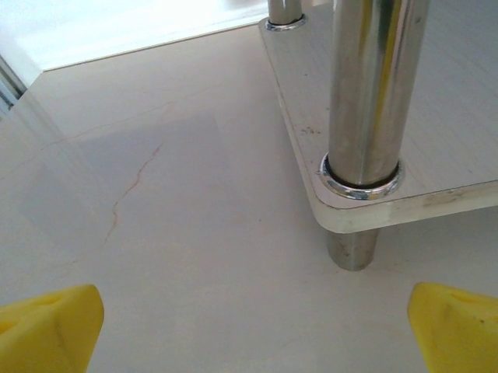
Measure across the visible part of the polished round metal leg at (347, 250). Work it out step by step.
Physical size: about 2.3 cm
Endpoints: (328, 252), (375, 249)
Size in pixels = sqrt((375 - 328)^2 + (252 - 249)^2) = 47 px
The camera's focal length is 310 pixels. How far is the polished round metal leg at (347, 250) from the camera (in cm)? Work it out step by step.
Distance from the camera = focal length * physical size / size in pixels = 310 * 2.3 / 47 = 15.2 cm
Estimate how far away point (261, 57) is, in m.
0.339
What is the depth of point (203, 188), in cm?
21.9
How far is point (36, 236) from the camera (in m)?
0.216
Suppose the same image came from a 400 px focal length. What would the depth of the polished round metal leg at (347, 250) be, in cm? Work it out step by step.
Distance from the camera = focal length * physical size / size in pixels = 400 * 2.3 / 47 = 19.6 cm
